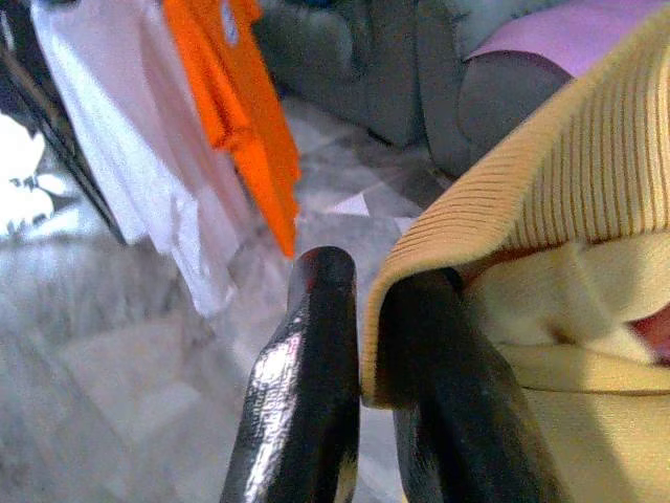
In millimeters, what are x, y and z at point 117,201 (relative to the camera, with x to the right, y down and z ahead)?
(-358, -79, 686)

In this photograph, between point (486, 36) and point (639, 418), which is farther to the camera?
point (486, 36)

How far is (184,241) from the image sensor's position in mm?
788

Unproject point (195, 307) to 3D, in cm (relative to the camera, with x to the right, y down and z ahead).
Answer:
(-34.7, 13.7, 102.6)

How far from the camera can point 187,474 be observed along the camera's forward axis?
82.0 centimetres

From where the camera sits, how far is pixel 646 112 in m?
0.072

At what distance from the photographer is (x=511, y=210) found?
6.6 centimetres

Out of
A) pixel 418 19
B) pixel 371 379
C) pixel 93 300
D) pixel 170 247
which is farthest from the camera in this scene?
pixel 93 300

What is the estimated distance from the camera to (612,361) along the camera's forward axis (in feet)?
0.275

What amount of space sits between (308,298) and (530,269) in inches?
1.76

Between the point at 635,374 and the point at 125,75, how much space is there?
73.8cm

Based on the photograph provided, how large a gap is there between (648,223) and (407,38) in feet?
3.505

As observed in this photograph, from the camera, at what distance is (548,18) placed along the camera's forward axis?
2.727 feet

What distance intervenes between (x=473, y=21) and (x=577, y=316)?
0.927 meters

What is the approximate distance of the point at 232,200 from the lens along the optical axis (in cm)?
91.2

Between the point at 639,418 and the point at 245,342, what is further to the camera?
the point at 245,342

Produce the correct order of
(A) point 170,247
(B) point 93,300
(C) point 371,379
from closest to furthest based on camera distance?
(C) point 371,379 < (A) point 170,247 < (B) point 93,300

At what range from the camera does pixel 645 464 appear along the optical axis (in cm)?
7.9

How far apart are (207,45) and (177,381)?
68.7 centimetres

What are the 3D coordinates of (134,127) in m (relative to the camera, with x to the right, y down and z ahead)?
(-0.313, -0.188, 0.649)

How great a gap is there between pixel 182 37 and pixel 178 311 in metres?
0.663

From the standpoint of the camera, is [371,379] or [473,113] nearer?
[371,379]

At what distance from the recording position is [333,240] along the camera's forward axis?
3.741 ft
